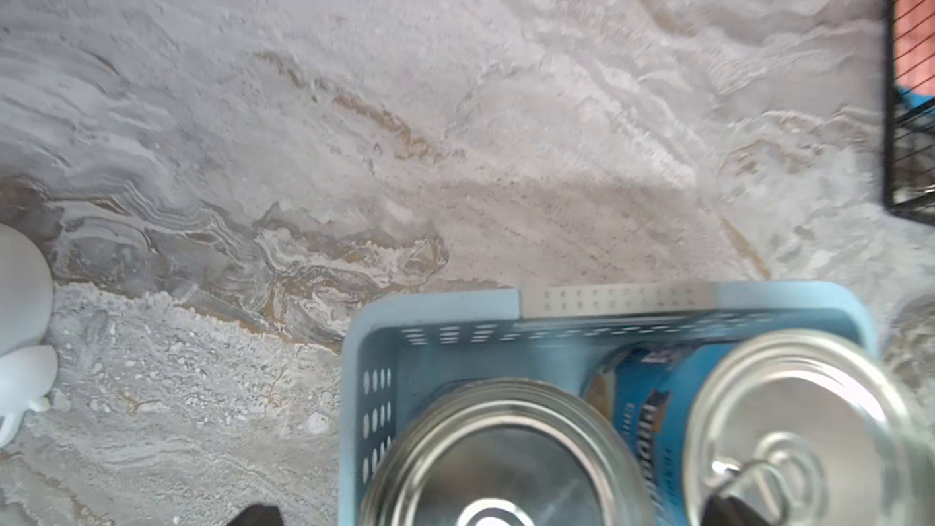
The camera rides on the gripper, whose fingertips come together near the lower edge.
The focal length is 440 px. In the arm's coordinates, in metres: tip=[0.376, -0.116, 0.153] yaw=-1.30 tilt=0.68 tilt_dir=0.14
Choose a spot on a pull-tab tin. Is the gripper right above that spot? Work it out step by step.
Pull-tab tin: pixel (527, 454)
Going straight down, the gripper lands at: (482, 475)
Gap right in the image ≈ 0.013 m
Gap up in the image ≈ 0.005 m
Image right, in the arm's axes = (cos(yaw), sin(yaw)) = (cos(-1.30), sin(-1.30)) = (0.267, -0.964)
Image up, in the arm's axes = (-sin(yaw), cos(yaw)) = (0.964, 0.267)
Move = gap right · image right + gap up · image up = 0.013 · (0.267, -0.964) + 0.005 · (0.964, 0.267) = (0.008, -0.011) m
New position = tip + move = (0.376, -0.116) + (0.008, -0.011) = (0.384, -0.127) m
Distance to move = √(0.008² + (-0.011)²) = 0.014 m
Lined up (within 0.02 m)? 0.014 < 0.02, so yes
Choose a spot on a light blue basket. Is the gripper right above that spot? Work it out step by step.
Light blue basket: pixel (434, 314)
Going straight down, the gripper lands at: (482, 475)
Gap right in the image ≈ -0.016 m
Gap up in the image ≈ 0.045 m
Image right, in the arm's axes = (cos(yaw), sin(yaw)) = (cos(-1.30), sin(-1.30)) = (0.267, -0.964)
Image up, in the arm's axes = (-sin(yaw), cos(yaw)) = (0.964, 0.267)
Move = gap right · image right + gap up · image up = -0.016 · (0.267, -0.964) + 0.045 · (0.964, 0.267) = (0.039, 0.027) m
New position = tip + move = (0.376, -0.116) + (0.039, 0.027) = (0.415, -0.089) m
Distance to move = √(0.039² + 0.027²) = 0.047 m
Lined up (within 0.02 m)? 0.047 ≥ 0.02, so no
